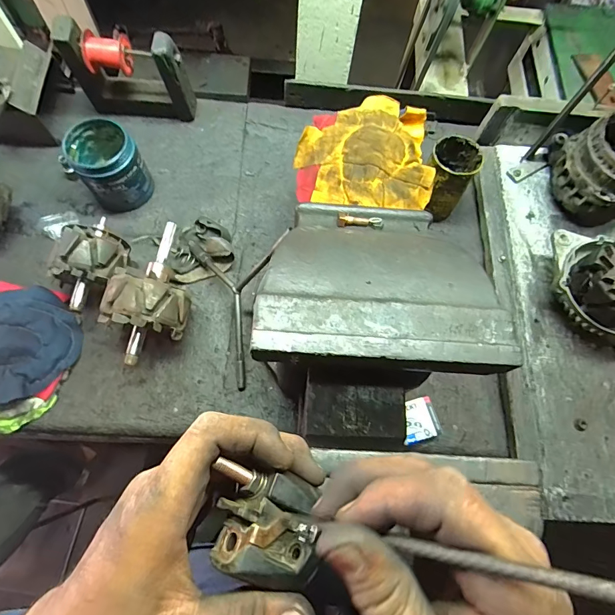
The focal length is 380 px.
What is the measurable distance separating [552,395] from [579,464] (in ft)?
0.297

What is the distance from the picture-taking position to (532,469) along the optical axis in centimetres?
24.7

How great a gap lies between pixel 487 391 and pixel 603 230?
34.5cm

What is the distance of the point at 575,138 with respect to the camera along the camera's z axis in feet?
1.815

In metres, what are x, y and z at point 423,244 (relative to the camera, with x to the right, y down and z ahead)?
(0.105, -0.057, 0.341)

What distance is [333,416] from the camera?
36.5 cm

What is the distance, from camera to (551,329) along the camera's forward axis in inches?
21.65

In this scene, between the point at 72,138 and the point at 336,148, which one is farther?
the point at 72,138

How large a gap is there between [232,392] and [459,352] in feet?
1.111

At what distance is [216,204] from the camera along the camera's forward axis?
0.618 m

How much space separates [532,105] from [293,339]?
58.3 centimetres

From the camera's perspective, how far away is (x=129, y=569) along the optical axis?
155 millimetres

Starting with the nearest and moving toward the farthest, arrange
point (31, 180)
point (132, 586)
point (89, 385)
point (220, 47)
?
point (132, 586) → point (89, 385) → point (31, 180) → point (220, 47)

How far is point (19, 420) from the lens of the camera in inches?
19.31

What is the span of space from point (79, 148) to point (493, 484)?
0.660m

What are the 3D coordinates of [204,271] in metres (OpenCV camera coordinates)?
(-0.159, -0.055, 0.580)

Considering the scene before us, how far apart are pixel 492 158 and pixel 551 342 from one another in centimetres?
33.4

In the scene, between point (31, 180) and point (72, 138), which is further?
point (31, 180)

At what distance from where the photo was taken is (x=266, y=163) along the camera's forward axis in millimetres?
661

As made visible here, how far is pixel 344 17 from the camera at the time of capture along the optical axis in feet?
2.153

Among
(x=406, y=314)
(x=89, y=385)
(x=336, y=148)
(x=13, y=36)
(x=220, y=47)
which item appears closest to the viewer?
(x=406, y=314)

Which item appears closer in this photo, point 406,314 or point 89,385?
point 406,314

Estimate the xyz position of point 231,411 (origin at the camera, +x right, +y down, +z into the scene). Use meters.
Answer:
(-0.102, 0.140, 0.505)
